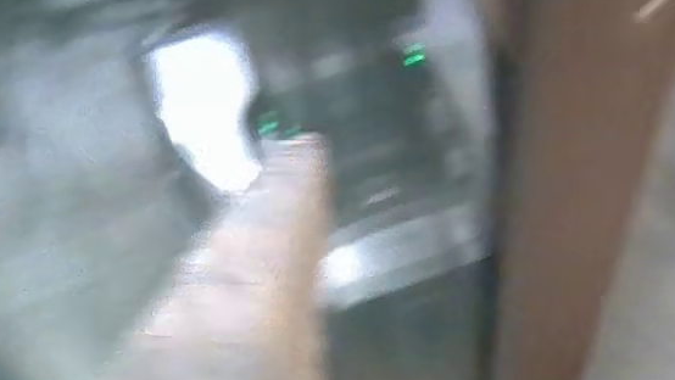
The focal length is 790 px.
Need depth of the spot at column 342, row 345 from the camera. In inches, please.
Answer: 49.5 inches.
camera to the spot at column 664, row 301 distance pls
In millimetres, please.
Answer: 1265 millimetres.
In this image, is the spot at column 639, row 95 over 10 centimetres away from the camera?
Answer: Yes.
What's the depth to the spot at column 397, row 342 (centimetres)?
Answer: 125.2 centimetres.
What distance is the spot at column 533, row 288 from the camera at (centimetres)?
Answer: 45.0 centimetres.
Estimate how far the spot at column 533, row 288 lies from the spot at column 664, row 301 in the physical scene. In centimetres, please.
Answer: 93.4 centimetres.
